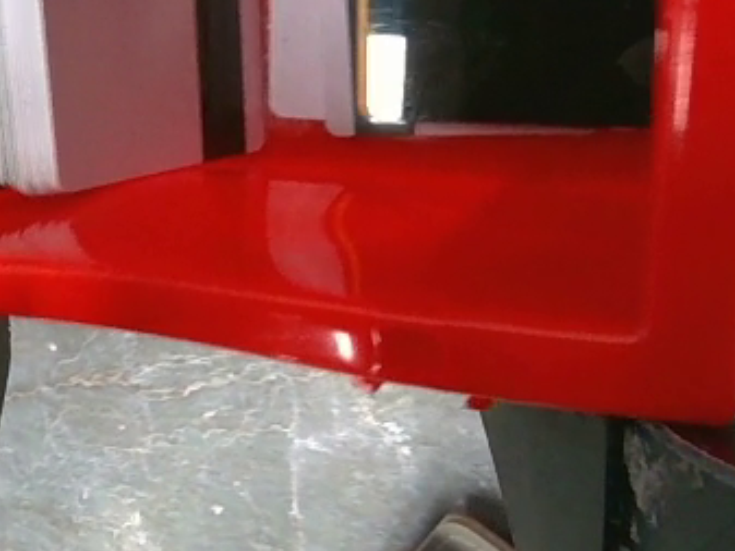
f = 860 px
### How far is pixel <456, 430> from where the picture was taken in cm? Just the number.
19.4

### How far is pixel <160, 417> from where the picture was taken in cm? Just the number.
22.3

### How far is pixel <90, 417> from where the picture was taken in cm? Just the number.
23.1

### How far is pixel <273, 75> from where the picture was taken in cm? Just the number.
15.9

